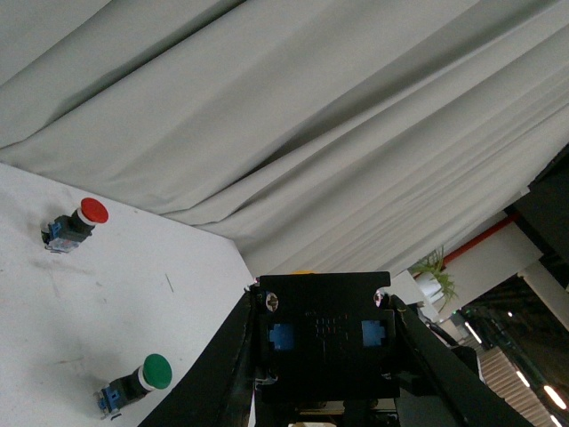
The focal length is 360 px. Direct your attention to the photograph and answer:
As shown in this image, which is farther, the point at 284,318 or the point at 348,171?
the point at 348,171

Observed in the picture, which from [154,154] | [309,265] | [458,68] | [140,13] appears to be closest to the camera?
[140,13]

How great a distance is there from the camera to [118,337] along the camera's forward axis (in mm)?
453

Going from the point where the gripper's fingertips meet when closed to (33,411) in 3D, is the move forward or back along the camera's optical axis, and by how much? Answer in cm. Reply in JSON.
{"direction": "forward", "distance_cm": 21.8}

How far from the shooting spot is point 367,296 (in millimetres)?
87

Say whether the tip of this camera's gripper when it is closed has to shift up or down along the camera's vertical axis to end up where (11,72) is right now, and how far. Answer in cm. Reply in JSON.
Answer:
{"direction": "up", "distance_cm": 16.2}

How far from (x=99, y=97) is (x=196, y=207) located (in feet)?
1.189

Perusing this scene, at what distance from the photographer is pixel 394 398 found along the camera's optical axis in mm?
83

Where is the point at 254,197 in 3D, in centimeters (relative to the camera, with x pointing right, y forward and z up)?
(-7.2, 83.9, 5.1)

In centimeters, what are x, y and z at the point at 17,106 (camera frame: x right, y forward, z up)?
(-29.2, 38.2, 12.2)

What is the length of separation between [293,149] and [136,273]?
0.381 meters

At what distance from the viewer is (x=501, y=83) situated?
860mm

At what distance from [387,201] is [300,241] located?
0.323 m

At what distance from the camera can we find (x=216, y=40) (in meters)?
0.419

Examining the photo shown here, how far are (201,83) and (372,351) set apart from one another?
1.500 ft

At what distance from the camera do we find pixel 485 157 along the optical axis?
129.2 centimetres

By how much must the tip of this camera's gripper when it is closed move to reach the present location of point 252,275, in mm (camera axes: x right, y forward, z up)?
(-105, 931, -144)

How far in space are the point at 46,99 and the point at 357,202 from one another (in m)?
0.757

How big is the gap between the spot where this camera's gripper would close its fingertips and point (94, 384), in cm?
39.2

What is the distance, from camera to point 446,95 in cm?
76.1

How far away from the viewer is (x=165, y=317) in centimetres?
56.1

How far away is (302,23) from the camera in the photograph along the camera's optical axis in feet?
1.511

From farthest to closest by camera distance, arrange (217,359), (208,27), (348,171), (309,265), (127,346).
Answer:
(309,265) → (348,171) → (127,346) → (208,27) → (217,359)

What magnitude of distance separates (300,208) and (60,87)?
2.165 ft

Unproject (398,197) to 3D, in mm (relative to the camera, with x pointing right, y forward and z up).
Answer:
(368, 1146, 66)

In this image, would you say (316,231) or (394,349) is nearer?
(394,349)

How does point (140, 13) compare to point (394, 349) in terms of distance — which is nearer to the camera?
point (394, 349)
